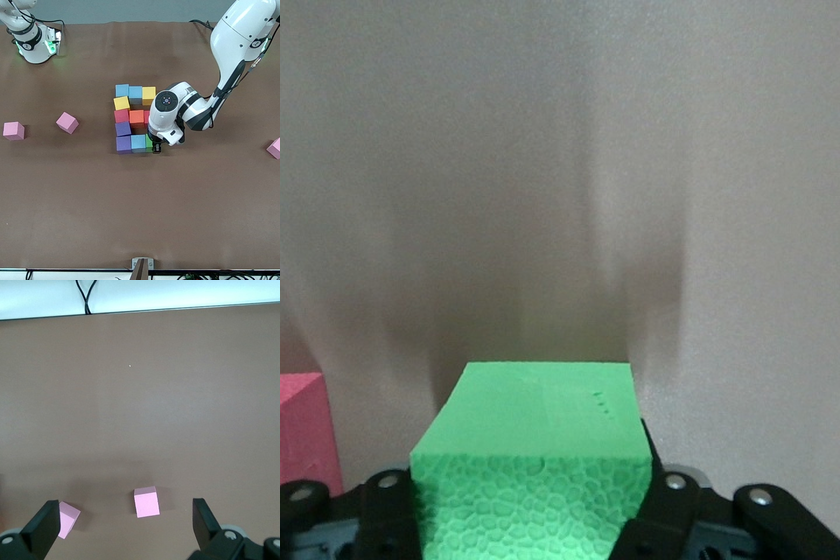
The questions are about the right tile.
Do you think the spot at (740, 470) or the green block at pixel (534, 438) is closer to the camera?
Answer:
the green block at pixel (534, 438)
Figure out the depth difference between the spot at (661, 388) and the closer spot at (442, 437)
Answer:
0.053 m
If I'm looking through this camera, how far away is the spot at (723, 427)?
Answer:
0.169 m
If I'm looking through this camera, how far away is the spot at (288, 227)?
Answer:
0.156 m
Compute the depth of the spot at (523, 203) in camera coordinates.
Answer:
0.153 m
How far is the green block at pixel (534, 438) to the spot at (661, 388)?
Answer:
0.070 m
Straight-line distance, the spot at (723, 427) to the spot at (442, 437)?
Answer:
0.109 m
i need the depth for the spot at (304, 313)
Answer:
0.162 m
